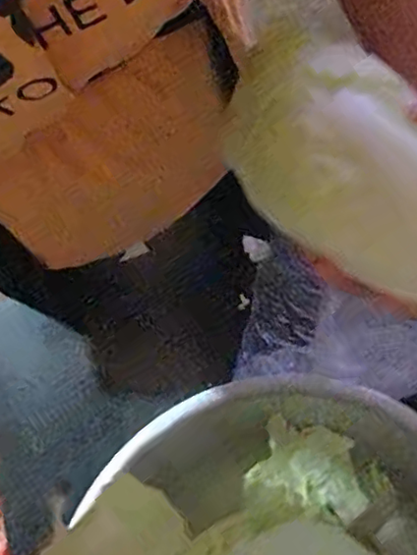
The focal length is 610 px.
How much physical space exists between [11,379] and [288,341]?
28.7cm

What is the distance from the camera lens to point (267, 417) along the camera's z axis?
0.540 metres

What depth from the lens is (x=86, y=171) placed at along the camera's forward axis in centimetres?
40.3

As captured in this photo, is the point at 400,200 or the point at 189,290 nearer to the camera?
the point at 400,200

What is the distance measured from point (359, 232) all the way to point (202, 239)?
1.345 ft

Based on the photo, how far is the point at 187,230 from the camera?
0.666 meters

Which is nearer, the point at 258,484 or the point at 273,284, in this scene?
the point at 258,484

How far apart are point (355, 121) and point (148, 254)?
0.440 m

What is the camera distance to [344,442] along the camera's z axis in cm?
53.8

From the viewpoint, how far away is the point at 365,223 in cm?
25.4

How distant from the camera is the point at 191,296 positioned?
2.167 feet

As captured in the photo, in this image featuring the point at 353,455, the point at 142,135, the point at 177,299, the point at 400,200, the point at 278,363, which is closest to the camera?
the point at 400,200

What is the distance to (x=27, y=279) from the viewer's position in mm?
683

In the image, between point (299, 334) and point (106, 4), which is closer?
point (106, 4)

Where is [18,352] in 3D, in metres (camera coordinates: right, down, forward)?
(-0.196, 0.076, 0.666)

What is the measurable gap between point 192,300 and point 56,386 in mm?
163

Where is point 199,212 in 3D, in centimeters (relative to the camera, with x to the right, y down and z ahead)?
(-0.9, -7.2, 66.7)

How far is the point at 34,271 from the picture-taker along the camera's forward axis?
68.5 centimetres

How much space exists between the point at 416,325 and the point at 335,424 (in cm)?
11.6

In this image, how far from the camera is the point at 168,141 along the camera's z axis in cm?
40.7

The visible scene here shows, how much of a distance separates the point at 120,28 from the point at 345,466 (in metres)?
0.415

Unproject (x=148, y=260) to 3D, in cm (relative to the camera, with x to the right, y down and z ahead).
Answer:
(-6.4, -2.0, 68.0)

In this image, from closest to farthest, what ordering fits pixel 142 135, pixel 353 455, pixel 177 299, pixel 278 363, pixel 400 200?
pixel 400 200 → pixel 142 135 → pixel 353 455 → pixel 278 363 → pixel 177 299
